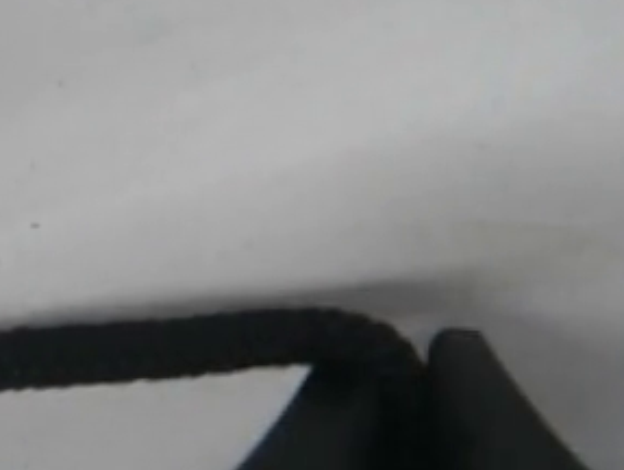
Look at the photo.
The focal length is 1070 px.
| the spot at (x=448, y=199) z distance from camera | 5.4in |
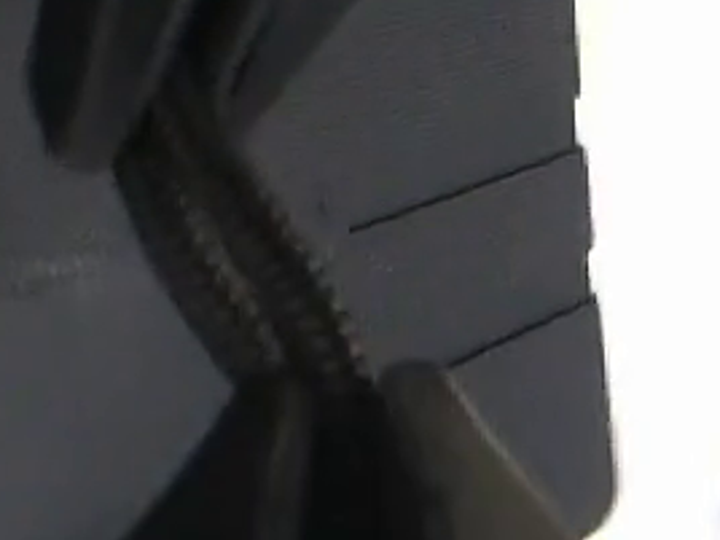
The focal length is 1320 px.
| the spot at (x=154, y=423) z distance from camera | 9.9in |
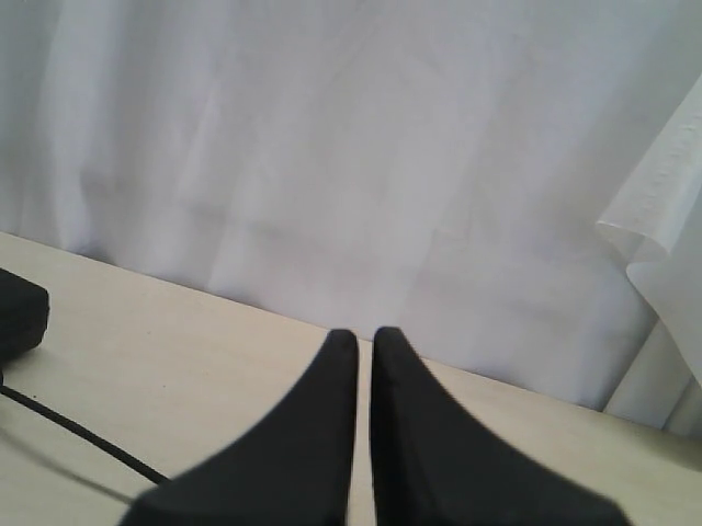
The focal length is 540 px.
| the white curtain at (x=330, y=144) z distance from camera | 25.9in |
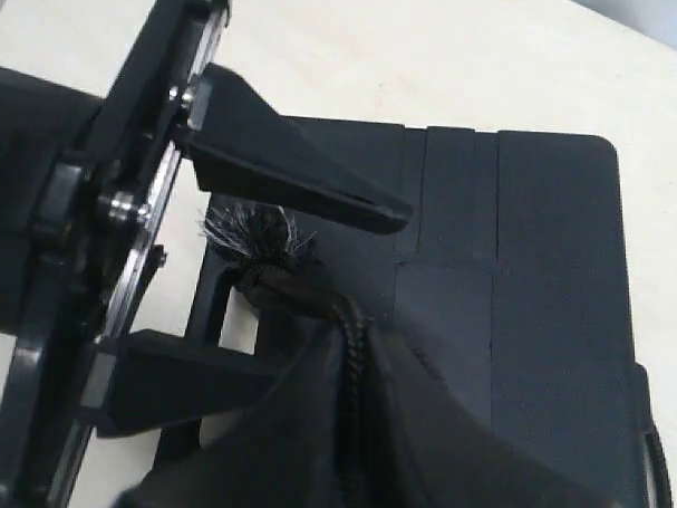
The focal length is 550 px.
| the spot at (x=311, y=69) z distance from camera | 16.0in |
